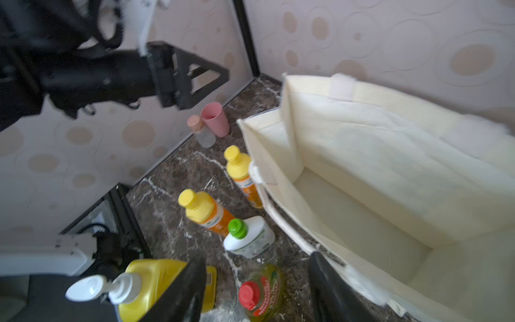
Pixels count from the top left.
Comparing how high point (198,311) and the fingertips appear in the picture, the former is lower.
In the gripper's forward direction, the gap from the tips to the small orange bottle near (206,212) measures 18.6 cm.
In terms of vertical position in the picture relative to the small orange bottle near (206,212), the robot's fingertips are further down.
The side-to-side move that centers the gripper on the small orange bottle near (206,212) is 9.2 cm left.
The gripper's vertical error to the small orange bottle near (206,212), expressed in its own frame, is 13.5 cm down.
